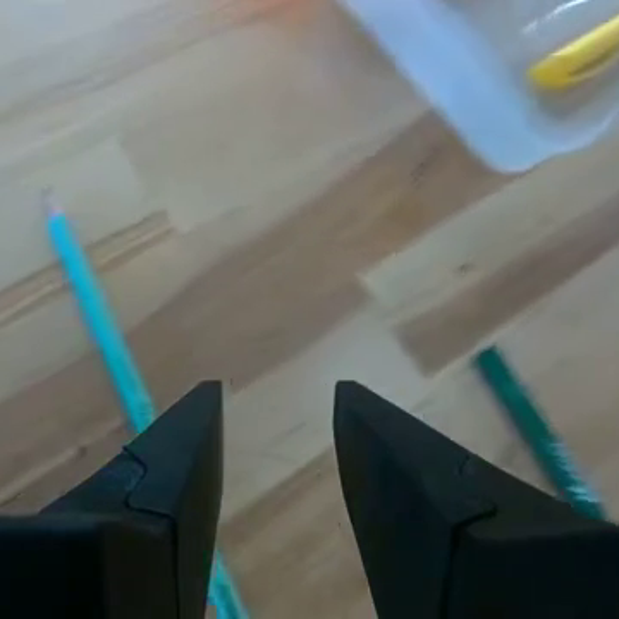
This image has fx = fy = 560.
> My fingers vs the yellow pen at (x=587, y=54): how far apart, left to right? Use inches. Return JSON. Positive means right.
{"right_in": 5.6}
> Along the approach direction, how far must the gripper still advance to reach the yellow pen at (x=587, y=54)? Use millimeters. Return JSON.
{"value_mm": 169}
